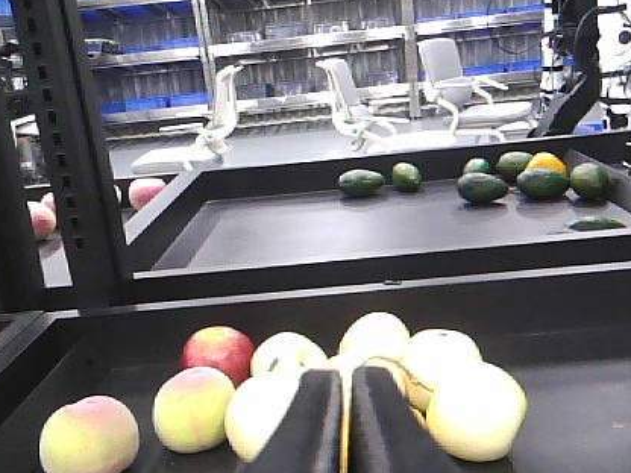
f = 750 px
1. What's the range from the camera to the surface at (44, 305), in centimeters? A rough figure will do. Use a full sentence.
Looking through the camera, the surface at (44, 305) is about 98 centimeters away.
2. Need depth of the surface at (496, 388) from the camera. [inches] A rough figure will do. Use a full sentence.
The z-distance from the camera to the surface at (496, 388) is 24 inches.
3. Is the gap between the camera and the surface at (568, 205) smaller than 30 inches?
No
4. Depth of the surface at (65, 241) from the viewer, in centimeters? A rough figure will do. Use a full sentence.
The distance from the camera to the surface at (65, 241) is 88 centimeters.
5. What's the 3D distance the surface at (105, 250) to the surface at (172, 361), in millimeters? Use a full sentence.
The distance from the surface at (105, 250) to the surface at (172, 361) is 154 millimeters.
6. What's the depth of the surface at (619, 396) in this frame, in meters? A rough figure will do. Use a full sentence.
In this image, the depth of the surface at (619, 396) is roughly 0.69 meters.
